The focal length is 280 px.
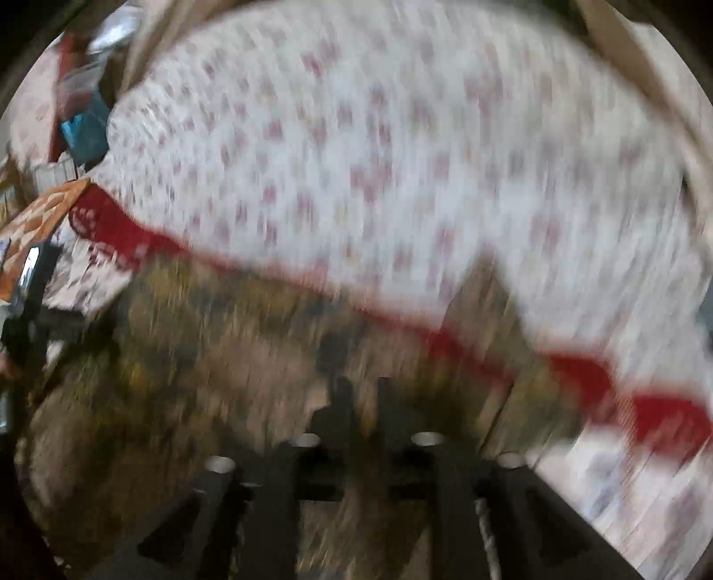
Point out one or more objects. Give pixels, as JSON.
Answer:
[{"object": "orange patterned cloth", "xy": [40, 219]}]

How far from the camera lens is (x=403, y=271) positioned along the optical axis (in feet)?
1.178

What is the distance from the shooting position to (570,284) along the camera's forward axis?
307 millimetres

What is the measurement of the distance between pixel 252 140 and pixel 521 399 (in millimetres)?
524

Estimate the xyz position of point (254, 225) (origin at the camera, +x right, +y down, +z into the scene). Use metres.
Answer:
(-0.161, -0.140, 0.389)

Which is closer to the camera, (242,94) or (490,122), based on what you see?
(490,122)

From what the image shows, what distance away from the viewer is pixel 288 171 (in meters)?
0.358

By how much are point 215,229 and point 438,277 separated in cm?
36.7

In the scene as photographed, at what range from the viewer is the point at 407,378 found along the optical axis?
279mm

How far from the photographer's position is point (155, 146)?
0.404 m

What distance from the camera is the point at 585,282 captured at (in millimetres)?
300

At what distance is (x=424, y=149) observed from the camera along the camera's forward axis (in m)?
0.326

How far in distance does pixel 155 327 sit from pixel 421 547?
1.123 ft

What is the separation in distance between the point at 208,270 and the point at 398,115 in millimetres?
344

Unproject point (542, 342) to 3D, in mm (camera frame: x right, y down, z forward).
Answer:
(268, 39, 333)

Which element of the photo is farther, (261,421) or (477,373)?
(477,373)

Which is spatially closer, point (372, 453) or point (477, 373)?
point (372, 453)

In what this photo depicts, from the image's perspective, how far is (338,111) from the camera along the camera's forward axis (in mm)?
321
